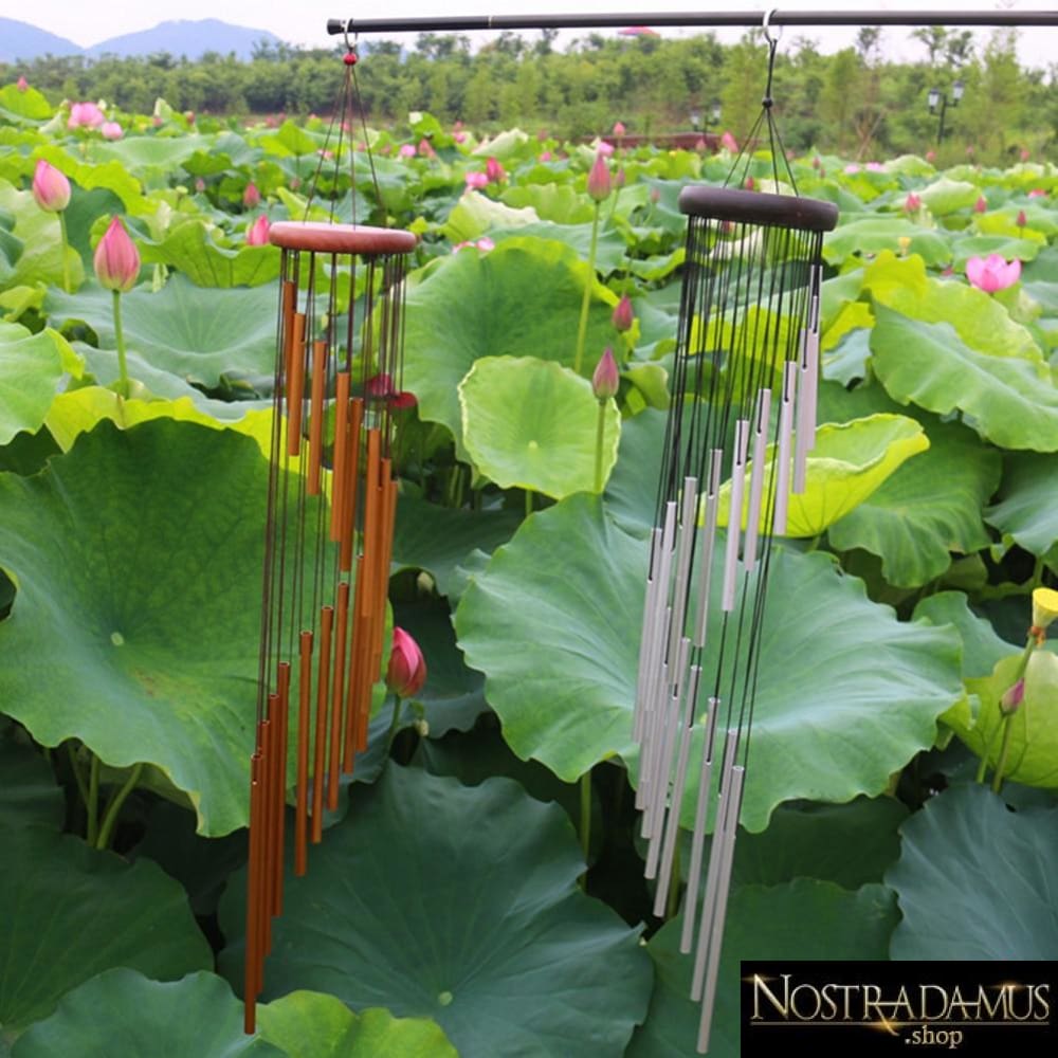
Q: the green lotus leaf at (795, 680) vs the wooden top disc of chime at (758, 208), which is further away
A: I'd go with the green lotus leaf.
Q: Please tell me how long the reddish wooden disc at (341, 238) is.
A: close to 0.13 m
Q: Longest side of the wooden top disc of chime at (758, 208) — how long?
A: I'd say 0.13 m.
